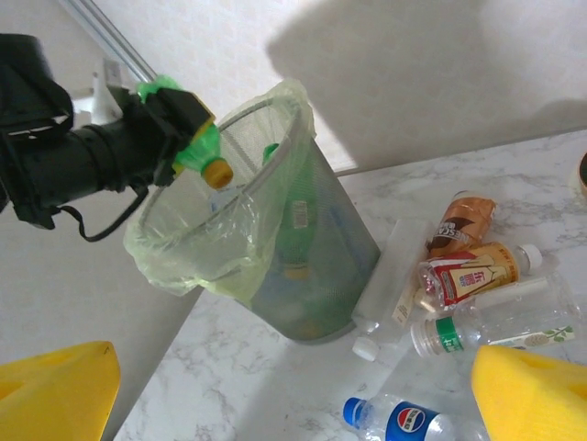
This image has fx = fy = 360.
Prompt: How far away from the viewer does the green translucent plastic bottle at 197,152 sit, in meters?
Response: Close to 0.372 m.

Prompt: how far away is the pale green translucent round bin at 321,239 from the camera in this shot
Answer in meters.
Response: Somewhere near 0.438 m.

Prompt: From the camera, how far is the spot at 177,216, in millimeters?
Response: 538 mm, roughly.

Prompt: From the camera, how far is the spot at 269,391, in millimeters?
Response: The camera is 533 mm from the spot at 269,391.

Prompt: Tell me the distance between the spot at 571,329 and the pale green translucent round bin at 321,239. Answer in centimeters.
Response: 26.2 cm

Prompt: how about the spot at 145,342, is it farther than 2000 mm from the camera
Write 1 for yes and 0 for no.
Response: 0

